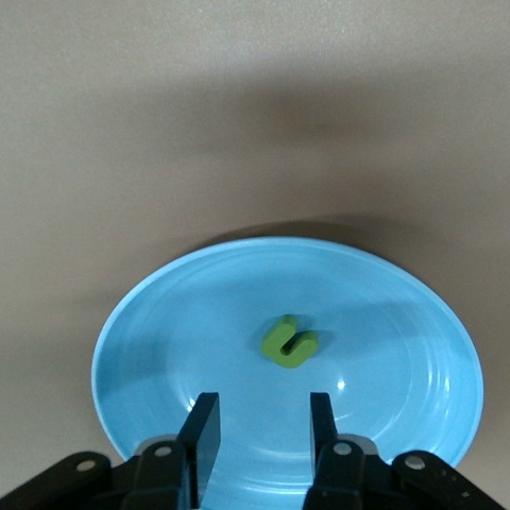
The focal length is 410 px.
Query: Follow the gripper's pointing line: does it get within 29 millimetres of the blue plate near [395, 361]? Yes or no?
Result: no
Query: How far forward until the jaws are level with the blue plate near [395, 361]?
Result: Approximately 5.4 centimetres.
